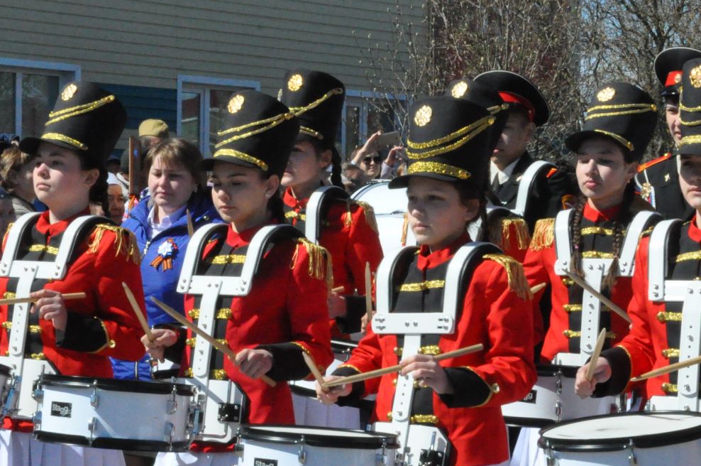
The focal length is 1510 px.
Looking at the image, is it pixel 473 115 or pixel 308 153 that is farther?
pixel 308 153

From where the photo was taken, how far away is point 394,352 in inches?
187

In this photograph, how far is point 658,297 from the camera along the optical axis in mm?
4509

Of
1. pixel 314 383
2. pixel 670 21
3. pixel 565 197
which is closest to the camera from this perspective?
pixel 314 383

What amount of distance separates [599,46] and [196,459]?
47.7 ft

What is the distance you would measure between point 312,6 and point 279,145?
1474cm

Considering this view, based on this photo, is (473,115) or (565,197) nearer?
(473,115)

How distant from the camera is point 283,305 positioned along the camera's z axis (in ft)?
16.7

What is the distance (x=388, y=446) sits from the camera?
432cm

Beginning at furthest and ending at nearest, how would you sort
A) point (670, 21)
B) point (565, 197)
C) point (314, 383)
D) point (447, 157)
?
point (670, 21)
point (565, 197)
point (314, 383)
point (447, 157)

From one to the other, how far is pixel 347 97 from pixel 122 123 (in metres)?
14.7

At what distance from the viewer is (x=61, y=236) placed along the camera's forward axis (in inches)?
214

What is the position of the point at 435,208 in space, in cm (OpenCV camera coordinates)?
(27, -8, 473)

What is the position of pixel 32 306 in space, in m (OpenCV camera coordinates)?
(-1.10, 0.26, 5.30)

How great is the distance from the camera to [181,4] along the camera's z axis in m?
18.5

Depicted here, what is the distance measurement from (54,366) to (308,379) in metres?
1.01

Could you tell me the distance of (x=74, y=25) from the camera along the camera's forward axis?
689 inches

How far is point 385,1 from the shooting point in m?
20.5

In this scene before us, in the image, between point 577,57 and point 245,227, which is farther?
point 577,57

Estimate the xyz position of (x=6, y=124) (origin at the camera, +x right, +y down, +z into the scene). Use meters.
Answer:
(-3.82, -1.20, 17.08)

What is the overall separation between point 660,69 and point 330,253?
1923 mm

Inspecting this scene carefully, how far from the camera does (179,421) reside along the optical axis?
4803mm

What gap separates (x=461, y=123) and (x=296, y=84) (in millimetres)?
2622
